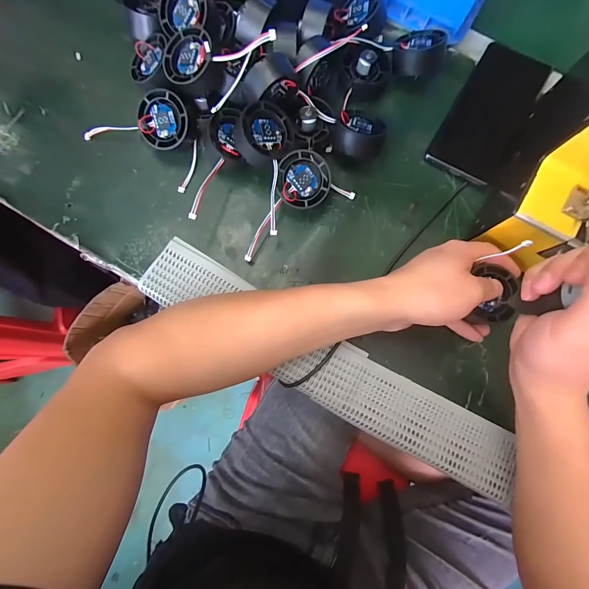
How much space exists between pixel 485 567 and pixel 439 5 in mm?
679

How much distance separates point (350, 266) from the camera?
12.66 inches

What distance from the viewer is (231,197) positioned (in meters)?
0.34

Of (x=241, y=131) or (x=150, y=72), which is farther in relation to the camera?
(x=150, y=72)

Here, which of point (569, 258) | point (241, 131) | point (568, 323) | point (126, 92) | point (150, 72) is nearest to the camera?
point (568, 323)

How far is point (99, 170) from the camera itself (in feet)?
1.13

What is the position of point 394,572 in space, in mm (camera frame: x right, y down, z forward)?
(129, 359, 414)

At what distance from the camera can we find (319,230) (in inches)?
12.92

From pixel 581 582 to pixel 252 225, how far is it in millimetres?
374

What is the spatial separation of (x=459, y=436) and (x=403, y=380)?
0.07 meters

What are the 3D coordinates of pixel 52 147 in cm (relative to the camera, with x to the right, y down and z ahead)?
(-26.8, -16.3, 35.5)

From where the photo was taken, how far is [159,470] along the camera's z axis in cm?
101.2

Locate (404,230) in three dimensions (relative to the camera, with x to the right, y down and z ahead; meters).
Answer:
(0.114, -0.067, 0.333)

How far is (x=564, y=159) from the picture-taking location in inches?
9.94

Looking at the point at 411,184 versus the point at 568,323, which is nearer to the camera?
the point at 568,323

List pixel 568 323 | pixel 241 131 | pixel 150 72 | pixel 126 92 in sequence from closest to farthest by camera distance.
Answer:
pixel 568 323
pixel 241 131
pixel 150 72
pixel 126 92

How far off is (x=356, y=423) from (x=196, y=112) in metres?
0.35

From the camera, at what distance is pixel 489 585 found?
420 mm

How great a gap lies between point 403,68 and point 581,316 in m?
0.31

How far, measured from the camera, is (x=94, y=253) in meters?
0.32

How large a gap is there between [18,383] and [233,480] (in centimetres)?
96.7

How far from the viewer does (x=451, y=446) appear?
0.30 metres

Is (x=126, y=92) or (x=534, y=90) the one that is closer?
(x=534, y=90)
